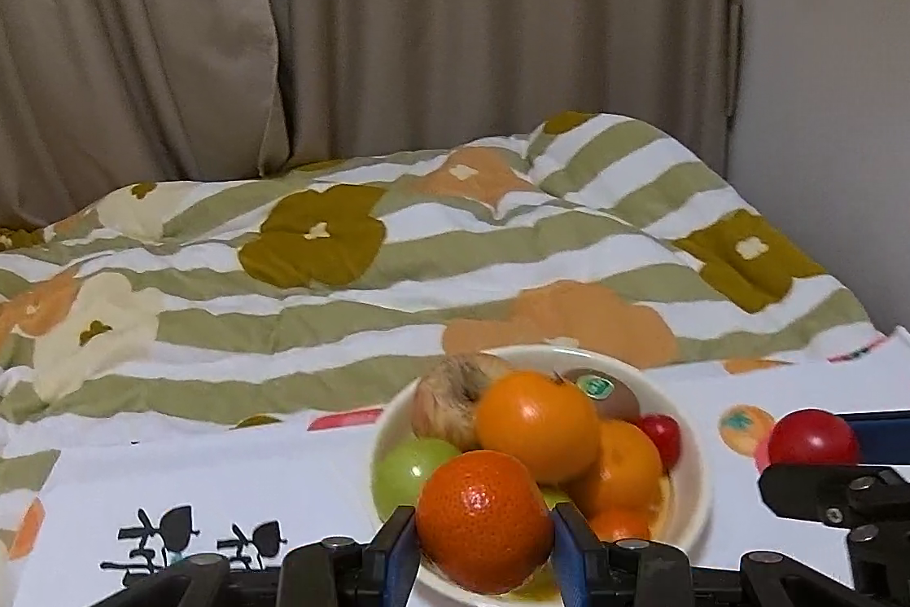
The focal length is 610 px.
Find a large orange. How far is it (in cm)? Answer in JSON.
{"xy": [484, 524], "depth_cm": 13.0}
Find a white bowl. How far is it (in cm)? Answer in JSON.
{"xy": [692, 494], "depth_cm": 31.8}
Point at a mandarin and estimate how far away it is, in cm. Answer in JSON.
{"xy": [624, 477], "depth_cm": 30.6}
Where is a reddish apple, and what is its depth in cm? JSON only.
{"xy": [665, 433], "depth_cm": 33.8}
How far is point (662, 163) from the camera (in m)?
1.003
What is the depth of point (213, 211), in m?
1.034
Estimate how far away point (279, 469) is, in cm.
37.8
